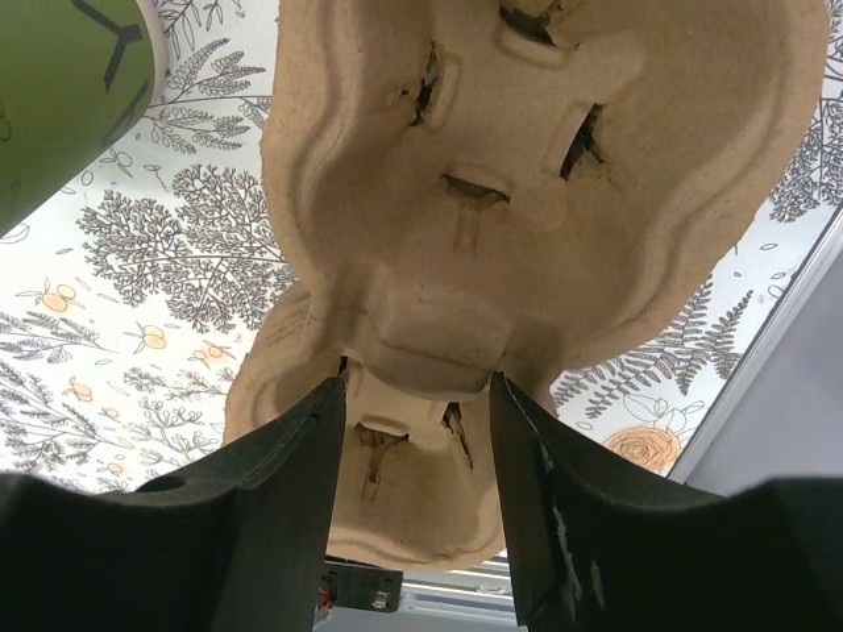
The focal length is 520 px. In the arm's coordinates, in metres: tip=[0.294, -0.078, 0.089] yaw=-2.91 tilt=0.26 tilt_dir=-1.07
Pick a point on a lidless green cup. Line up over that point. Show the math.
Lidless green cup: at (83, 65)
Spot straight below the gripper: (417, 388)
Gap right in the image ≈ -0.084 m
Gap up in the image ≈ 0.080 m
Image right, in the arm's axes = (cos(yaw), sin(yaw)) = (cos(-2.91), sin(-2.91)) = (-0.973, -0.230)
Image up, in the arm's axes = (-sin(yaw), cos(yaw)) = (0.230, -0.973)
Move = gap right × image right + gap up × image up = -0.084 × (-0.973, -0.230) + 0.080 × (0.230, -0.973) = (0.100, -0.059) m
Goal = tip + move = (0.294, -0.078) + (0.100, -0.059) = (0.394, -0.137) m
Distance to move = √(0.100² + (-0.059)²) = 0.116 m
Lined up before the move (within 0.02 m)? 0.116 ≥ 0.02, so no
